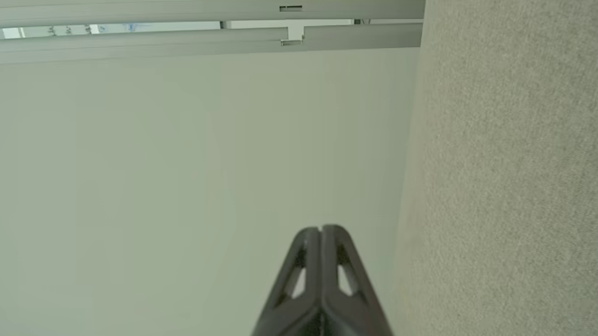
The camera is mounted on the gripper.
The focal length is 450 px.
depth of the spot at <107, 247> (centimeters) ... 90.8
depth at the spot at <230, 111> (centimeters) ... 79.3
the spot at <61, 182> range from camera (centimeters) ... 83.6
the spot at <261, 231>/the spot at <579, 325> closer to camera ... spot at <579, 325>
